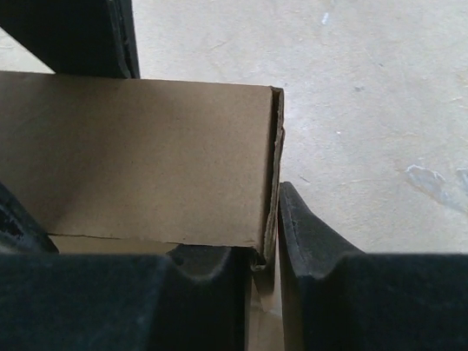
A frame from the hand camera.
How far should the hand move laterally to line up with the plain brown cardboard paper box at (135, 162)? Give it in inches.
1.3 to the left
